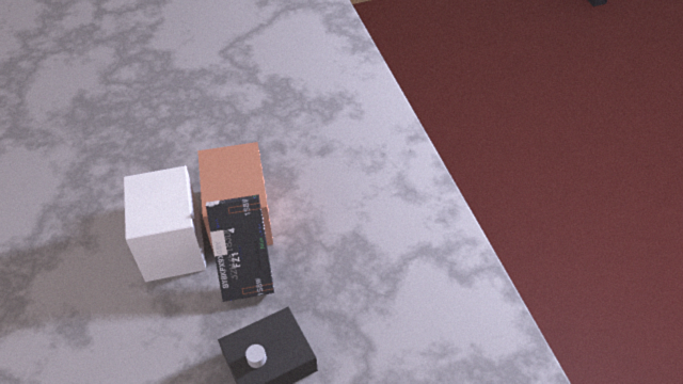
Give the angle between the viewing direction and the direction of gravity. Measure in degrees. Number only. 39
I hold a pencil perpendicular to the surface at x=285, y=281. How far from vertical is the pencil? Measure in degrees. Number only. 0
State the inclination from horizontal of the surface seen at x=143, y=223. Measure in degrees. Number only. 0
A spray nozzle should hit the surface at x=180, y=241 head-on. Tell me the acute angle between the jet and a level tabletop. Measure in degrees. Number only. 0
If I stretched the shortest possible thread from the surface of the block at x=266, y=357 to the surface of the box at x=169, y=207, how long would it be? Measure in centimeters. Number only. 8.1
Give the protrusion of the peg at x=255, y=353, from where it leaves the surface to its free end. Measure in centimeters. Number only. 1.0
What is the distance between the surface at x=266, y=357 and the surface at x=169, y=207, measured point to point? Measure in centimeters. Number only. 14.8
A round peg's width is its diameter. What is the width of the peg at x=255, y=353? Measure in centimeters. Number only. 1.4
